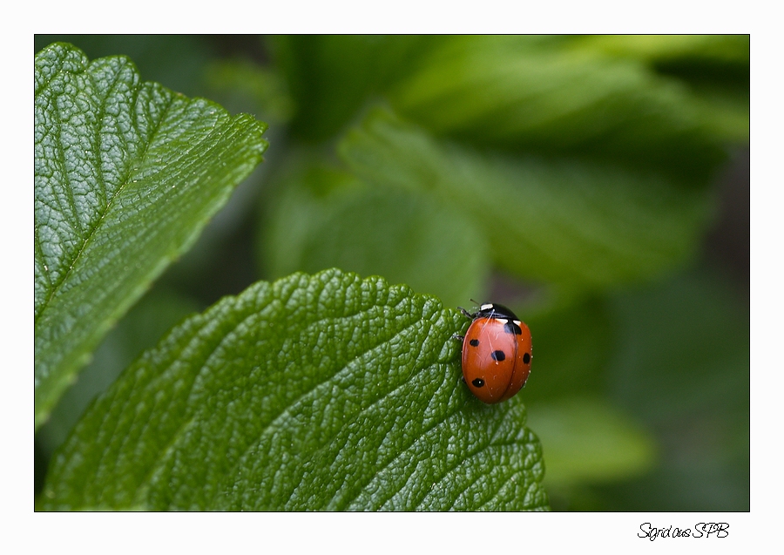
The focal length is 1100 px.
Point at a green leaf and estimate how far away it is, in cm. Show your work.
Position in the image: (301, 413)
Opposite edges: (78, 423), (521, 402)
Apparent size = sqrt((521 - 78)^2 + (423 - 402)^2) = 443 px
Physical size: about 3.0 cm
Depth = focal length * physical size / apparent size = 1100 * 3.0 / 443 = 7.4 cm
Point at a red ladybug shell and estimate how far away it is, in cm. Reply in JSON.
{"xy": [496, 354], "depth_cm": 8.0}
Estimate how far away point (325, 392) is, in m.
0.07
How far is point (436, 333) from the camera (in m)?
0.08
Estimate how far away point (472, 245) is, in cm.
11.0
